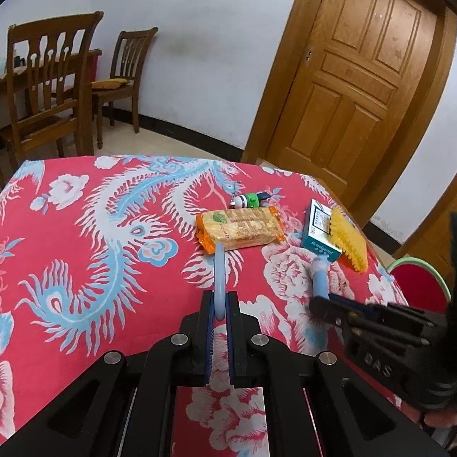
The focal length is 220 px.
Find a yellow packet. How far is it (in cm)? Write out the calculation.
Location: (243, 227)
Opposite edges: (235, 208), (242, 247)
Size in the image = √((242 − 235)² + (247 − 208)²) = 40 px
True size ≈ 4.2 cm
Depth = focal length × true size / size in the image = 220 × 4.2 / 40 = 23.1 cm
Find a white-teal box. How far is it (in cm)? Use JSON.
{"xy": [315, 240], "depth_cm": 23.4}
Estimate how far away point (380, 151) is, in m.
1.096
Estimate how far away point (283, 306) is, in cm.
18.7
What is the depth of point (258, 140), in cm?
130.4
